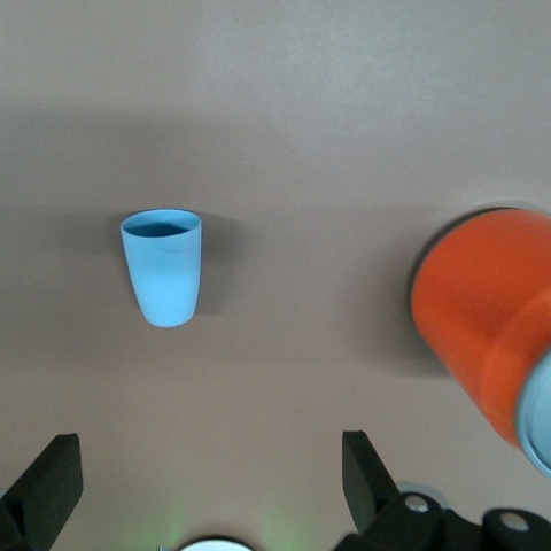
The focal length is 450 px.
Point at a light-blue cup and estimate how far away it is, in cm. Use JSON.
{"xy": [158, 257], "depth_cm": 41.0}
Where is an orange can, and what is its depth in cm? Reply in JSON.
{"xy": [507, 289], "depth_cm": 34.9}
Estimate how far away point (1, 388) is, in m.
0.549
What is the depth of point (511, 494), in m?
0.613
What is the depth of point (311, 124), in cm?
42.5
